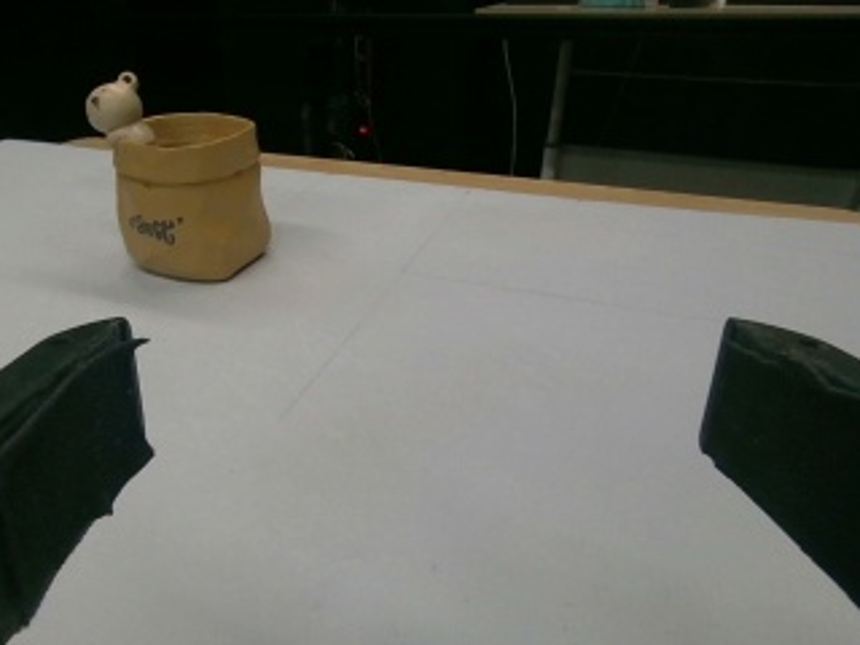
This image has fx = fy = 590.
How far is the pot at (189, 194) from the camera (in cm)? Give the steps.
Real size ≈ 8.2 cm
Edge pixels: (115, 193), (260, 152)
Apparent size = sqrt((260 - 115)^2 + (193 - 152)^2) = 151 px
Distance from the camera = focal length * real size / apparent size = 590 * 8.2 / 151 = 32.0 cm
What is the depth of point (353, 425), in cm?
22.3
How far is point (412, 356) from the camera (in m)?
0.261
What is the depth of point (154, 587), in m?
0.166
